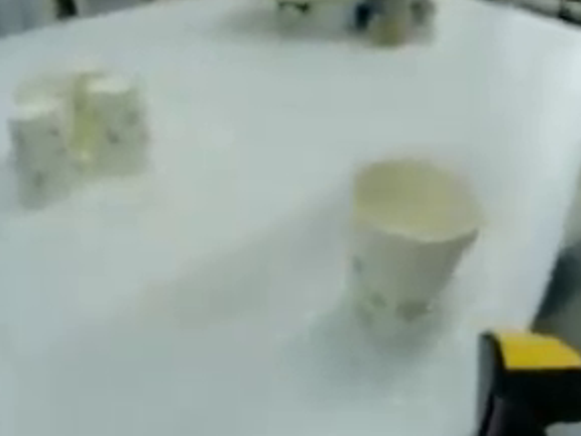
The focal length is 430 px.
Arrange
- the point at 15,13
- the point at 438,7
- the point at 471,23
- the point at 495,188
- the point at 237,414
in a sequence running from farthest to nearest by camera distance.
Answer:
the point at 438,7
the point at 471,23
the point at 15,13
the point at 495,188
the point at 237,414

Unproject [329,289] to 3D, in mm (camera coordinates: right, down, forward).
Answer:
(27, 49, 289)

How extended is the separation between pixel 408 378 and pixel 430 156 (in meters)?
0.274

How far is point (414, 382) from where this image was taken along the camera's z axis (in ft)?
0.761

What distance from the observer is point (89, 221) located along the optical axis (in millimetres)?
324

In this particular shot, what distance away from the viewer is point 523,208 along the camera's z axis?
37.4 centimetres

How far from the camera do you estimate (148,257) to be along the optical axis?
299mm

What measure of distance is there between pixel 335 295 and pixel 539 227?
0.215 m

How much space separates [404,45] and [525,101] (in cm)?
30.4

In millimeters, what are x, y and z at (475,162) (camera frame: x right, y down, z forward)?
(204, -54, 439)

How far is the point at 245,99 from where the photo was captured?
54.1 centimetres

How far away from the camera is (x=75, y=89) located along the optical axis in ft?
1.132

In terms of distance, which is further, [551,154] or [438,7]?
[438,7]

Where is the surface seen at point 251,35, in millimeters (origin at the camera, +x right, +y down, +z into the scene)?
(-74, -373, 825)

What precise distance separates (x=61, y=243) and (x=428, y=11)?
0.819 meters

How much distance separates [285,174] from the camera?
1.316 feet

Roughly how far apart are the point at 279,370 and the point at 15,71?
72.1 centimetres

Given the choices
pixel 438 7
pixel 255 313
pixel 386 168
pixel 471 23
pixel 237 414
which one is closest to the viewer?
pixel 237 414

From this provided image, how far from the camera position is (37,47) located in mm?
768

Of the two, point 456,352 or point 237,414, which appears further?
point 456,352

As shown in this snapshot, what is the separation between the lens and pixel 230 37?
800 mm

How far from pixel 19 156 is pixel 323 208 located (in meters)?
0.261

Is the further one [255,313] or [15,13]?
[15,13]
